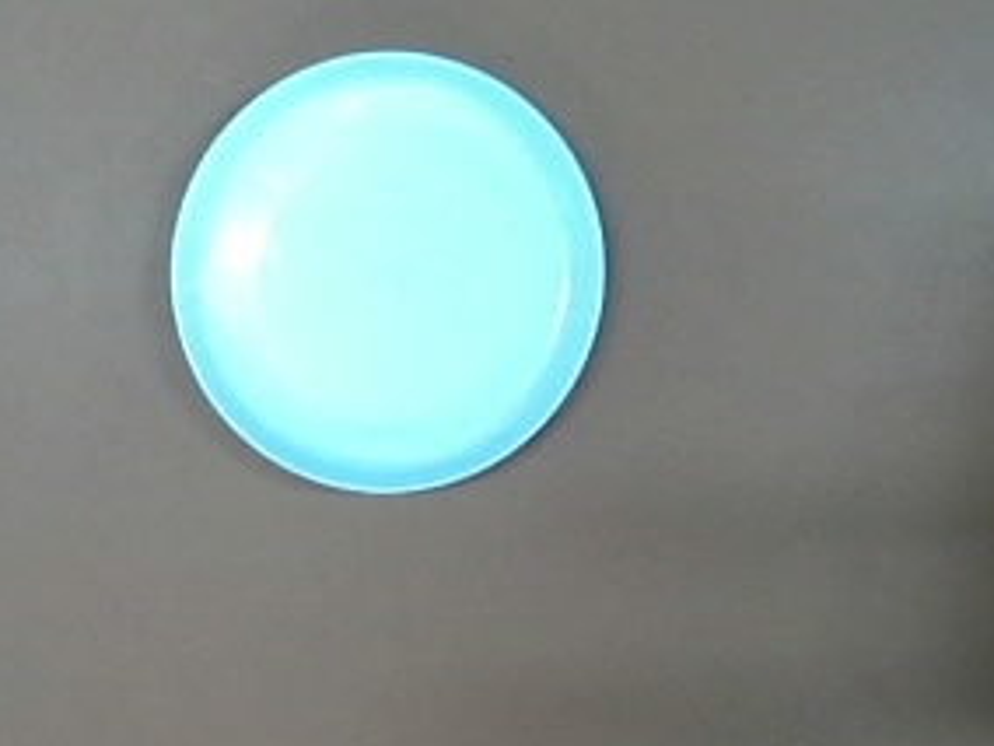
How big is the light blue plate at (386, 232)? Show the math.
Real span ≈ 18.6 cm
Edge pixels: (388, 54), (388, 492)
Span in pixels = 492 - 54 = 438 px
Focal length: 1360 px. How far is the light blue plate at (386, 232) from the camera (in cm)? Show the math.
Distance = focal length · real span / span in pixels = 1360 · 18.6 / 438 = 57.8 cm
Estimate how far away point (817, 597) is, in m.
0.61
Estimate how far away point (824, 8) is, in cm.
57.1
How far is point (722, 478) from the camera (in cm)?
60.6
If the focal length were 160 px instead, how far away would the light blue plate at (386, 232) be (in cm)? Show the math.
Distance = focal length · real span / span in pixels = 160 · 18.6 / 438 = 6.8 cm
